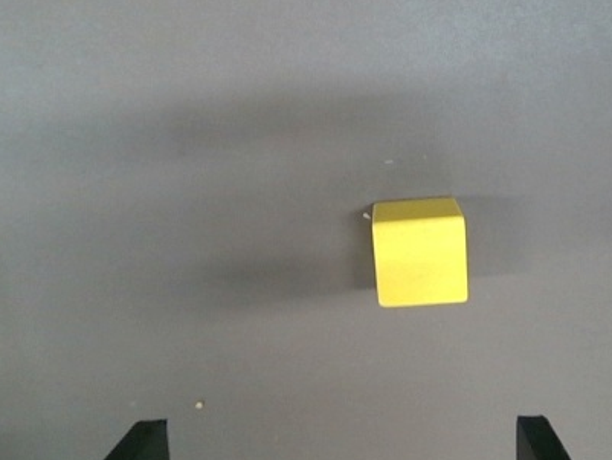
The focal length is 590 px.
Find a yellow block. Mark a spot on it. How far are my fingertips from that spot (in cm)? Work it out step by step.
Where the fingertips would meet: pixel (343, 428), depth ≈ 16.4 cm
Yellow block: pixel (417, 234), depth ≈ 32.6 cm
Ahead = object depth - fingertip depth = 32.6 - 16.4 = 16.2 cm
Right of the fingertips ≈ 3.0 cm
Down from the fingertips ≈ -4.8 cm
Straight-line distance = √(ahead² + right² + down²) = √(16.2² + 3.0² + (-4.8)²) = 17.2 cm
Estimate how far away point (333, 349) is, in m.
0.39
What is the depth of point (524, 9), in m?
0.34
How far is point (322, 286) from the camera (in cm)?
38.0
